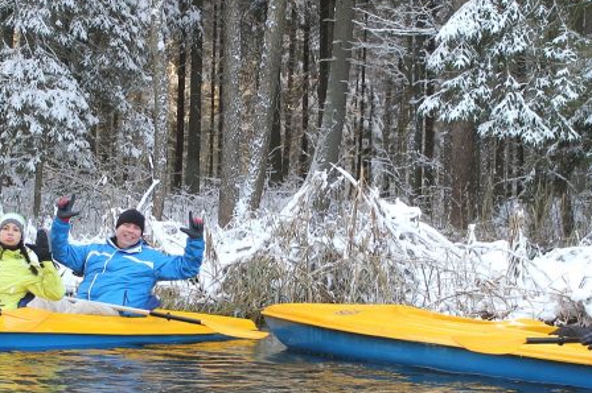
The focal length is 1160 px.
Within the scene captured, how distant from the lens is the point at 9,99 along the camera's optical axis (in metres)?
19.1

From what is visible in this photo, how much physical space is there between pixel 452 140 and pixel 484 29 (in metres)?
2.17

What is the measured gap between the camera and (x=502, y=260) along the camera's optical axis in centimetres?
1038

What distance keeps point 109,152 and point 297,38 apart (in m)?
9.66

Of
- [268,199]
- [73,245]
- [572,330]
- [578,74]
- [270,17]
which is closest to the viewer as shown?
[572,330]

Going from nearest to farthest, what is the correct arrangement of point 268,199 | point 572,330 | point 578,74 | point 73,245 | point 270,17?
point 572,330 < point 73,245 < point 578,74 < point 270,17 < point 268,199

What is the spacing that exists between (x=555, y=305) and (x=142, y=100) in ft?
53.9

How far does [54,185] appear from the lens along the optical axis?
21.7m

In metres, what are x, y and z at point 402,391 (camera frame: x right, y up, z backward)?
(0.68, -1.24, -7.36)

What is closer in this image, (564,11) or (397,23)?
(564,11)

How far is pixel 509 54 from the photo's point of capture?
13.6m

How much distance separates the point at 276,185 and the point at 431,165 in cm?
463

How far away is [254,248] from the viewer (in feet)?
35.5

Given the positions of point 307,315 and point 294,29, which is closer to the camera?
point 307,315

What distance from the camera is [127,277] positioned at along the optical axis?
9.79 m

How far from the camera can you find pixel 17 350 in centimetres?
858

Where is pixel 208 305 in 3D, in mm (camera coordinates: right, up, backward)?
(-843, -1046, -11126)

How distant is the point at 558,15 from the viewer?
13802 millimetres

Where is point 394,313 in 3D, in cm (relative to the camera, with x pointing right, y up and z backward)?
(77, -92, -911)

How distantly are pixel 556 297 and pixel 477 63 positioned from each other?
4.83m

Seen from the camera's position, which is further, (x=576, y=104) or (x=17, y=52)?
(x=17, y=52)

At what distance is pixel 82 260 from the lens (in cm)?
981

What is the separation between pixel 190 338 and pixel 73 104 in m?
11.3
